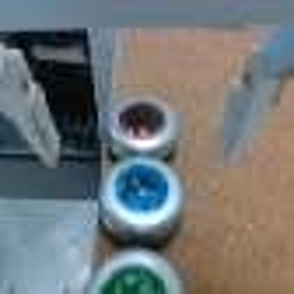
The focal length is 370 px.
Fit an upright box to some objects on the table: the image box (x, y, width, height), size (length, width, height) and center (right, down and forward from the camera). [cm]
silver green round tin: [102, 158, 80, 87]; [6.5, 6.2, 4.4]; [-0.4, 4.8, 30.3] cm
silver green round tin: [108, 94, 70, 64]; [6.4, 6.3, 4.2]; [-0.5, -1.1, 35.3] cm

